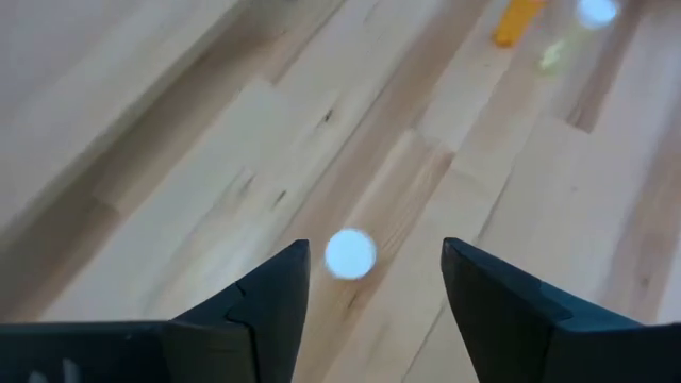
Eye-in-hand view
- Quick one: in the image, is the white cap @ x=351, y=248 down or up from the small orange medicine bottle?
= down
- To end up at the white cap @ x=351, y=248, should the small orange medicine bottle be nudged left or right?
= left
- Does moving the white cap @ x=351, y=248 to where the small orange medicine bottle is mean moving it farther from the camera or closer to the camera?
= farther
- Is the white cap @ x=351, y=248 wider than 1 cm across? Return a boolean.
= true
